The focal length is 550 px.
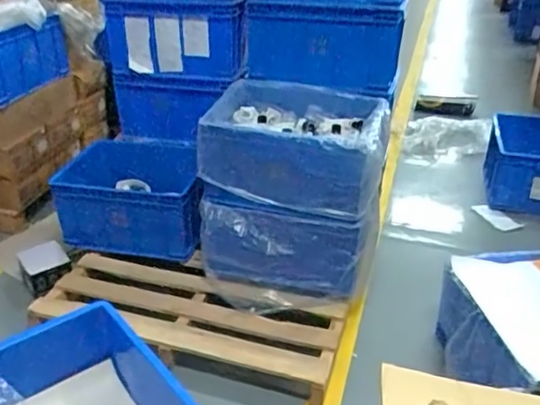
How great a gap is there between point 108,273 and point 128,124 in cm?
69.1

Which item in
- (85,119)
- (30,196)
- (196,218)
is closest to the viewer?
(196,218)

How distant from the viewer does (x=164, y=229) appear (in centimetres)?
204.9

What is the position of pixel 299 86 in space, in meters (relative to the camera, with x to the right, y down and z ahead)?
(0.109, -0.428, 2.041)

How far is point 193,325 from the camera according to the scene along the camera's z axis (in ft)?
5.937

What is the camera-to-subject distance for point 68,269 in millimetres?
1994

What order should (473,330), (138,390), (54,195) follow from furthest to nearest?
(54,195) > (473,330) > (138,390)

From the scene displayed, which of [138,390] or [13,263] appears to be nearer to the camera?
[138,390]

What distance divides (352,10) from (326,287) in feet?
3.169

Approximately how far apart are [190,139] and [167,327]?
858 millimetres

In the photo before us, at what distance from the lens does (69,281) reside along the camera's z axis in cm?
198.4

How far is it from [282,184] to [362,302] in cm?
51.2

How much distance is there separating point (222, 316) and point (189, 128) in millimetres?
860

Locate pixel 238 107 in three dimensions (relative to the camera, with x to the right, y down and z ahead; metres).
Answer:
(-0.115, -0.351, 2.028)

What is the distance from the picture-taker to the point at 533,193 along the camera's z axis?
2707mm

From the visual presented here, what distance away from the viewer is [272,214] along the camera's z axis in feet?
5.994

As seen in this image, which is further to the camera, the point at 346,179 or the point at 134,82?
the point at 134,82

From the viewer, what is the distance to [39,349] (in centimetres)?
112.3

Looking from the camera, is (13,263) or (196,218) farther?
(13,263)

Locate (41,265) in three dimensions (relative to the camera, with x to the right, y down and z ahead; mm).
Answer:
(-844, 232, 1987)

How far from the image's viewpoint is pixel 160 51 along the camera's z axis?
2.128m

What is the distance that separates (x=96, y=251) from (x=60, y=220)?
0.195m

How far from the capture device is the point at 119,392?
1128 millimetres
